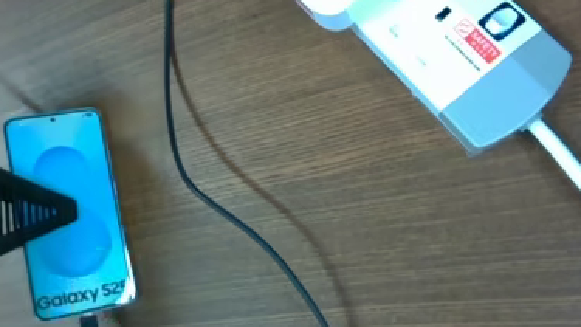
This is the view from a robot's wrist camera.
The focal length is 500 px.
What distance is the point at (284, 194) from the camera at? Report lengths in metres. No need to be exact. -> 0.33
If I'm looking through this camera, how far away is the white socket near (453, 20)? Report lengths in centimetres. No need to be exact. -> 29
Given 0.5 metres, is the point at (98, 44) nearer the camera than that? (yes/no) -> yes
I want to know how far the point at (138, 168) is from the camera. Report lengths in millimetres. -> 355
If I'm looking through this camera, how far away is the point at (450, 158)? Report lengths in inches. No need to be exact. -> 12
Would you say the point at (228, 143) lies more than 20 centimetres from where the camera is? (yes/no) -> yes
